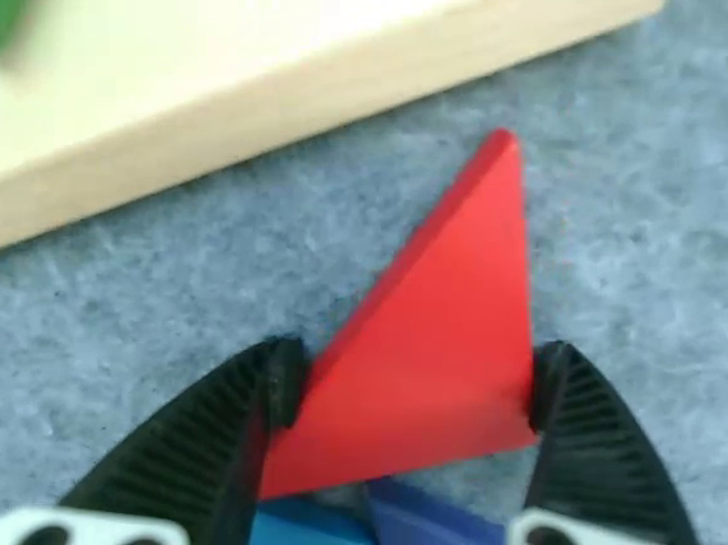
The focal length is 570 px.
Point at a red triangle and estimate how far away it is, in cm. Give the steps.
Position in the image: (420, 385)
Opposite edges: (366, 299), (527, 423)
Span in pixels = sqrt((527 - 366)^2 + (423 - 299)^2) = 203 px
Real span ≈ 4.0 cm
Depth = focal length * real span / span in pixels = 570 * 4.0 / 203 = 11.2 cm
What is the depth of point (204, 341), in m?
0.113
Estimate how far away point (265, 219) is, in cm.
10.0
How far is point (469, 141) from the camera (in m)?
0.094
